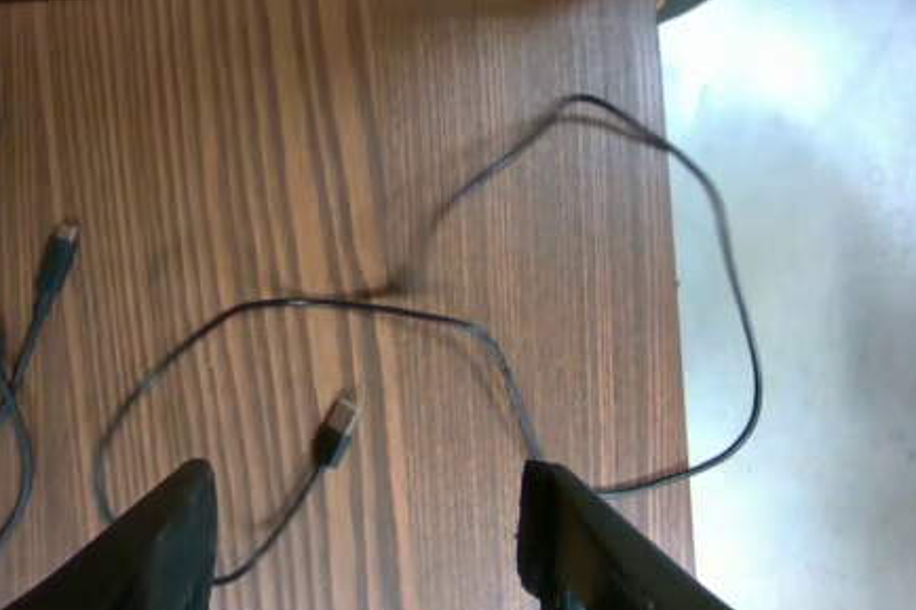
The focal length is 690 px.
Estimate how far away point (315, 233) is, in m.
0.315
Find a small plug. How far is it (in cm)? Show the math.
Position in the image: (336, 431)
Edges: (317, 464), (354, 403)
Apparent size = √((354 - 317)² + (464 - 403)²) = 71 px
Actual size ≈ 3.3 cm
Distance = focal length × actual size / apparent size = 690 × 3.3 / 71 = 32.1 cm
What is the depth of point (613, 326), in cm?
32.9
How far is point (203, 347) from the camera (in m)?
0.311
